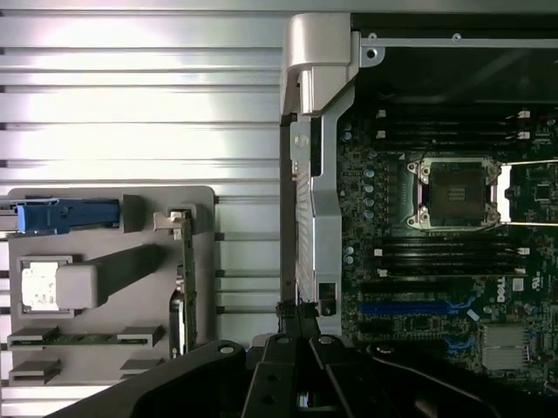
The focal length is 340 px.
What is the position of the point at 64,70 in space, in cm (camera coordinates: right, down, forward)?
(-23.1, -15.5, 36.6)

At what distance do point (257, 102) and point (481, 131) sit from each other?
0.234m

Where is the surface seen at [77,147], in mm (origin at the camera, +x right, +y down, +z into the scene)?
(-218, -71, 369)

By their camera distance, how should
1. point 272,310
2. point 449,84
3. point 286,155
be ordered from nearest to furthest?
point 449,84 < point 286,155 < point 272,310

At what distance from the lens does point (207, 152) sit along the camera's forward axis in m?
0.369

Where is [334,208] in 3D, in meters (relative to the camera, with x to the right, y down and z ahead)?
(0.033, -0.003, 0.204)

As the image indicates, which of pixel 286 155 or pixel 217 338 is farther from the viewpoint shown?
pixel 217 338

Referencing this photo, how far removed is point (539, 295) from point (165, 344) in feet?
1.314

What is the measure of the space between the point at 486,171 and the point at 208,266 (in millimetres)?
306

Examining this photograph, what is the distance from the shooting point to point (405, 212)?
0.352m

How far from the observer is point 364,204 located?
0.351m

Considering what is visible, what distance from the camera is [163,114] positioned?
36.8cm

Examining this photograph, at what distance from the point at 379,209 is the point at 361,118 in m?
0.094

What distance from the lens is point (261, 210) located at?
1.217 feet

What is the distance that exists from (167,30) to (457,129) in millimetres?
321

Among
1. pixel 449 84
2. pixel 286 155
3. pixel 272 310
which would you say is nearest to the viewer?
pixel 449 84

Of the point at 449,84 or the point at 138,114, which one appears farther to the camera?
the point at 138,114

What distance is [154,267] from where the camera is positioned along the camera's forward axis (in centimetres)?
36.5

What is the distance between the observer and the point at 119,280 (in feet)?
0.879

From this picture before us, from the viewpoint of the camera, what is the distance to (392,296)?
353 millimetres

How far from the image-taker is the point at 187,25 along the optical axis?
1.194 ft

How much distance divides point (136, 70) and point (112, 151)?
0.091 meters
